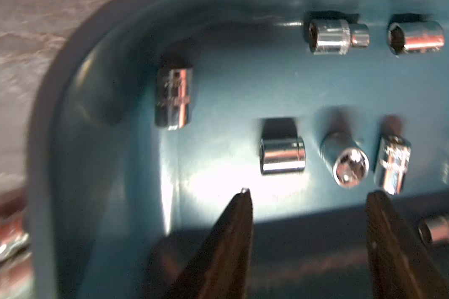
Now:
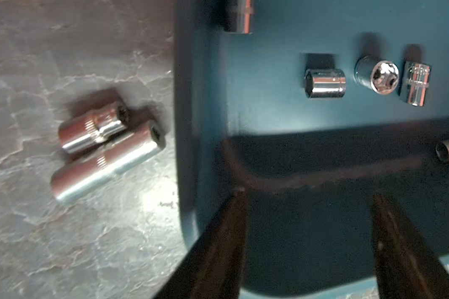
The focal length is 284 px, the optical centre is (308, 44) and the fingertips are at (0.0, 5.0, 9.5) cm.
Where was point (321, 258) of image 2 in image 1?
out of view
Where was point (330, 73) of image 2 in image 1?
[289, 144]
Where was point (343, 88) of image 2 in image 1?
[303, 164]
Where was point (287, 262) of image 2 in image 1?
out of view
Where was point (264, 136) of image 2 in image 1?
[210, 229]
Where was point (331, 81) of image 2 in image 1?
[290, 155]
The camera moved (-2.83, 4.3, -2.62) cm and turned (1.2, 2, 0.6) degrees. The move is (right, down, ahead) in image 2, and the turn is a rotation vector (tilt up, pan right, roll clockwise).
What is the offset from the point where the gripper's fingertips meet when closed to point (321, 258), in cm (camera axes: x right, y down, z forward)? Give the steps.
In image 1: out of view, so can't triangulate
Depth by eye ~ 13.6 cm
Right of the camera ~ 0.6 cm
Down from the camera ~ 9.6 cm
From the fingertips = (right, down, depth) - fingertips = (0.6, 9.6, 13.6) - (0.0, 5.0, 9.5) = (0.6, 4.6, 4.1) cm
Is that point where the fingertips would close? no
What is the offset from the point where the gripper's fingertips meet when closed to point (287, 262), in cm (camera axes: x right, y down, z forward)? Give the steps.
In image 1: out of view, so can't triangulate
Depth by eye ~ 13.2 cm
Right of the camera ~ -1.0 cm
Down from the camera ~ 9.5 cm
From the fingertips = (right, down, depth) - fingertips = (-1.0, 9.5, 13.2) - (0.0, 5.0, 9.5) = (-1.0, 4.5, 3.7) cm
Is that point where the fingertips would close? no
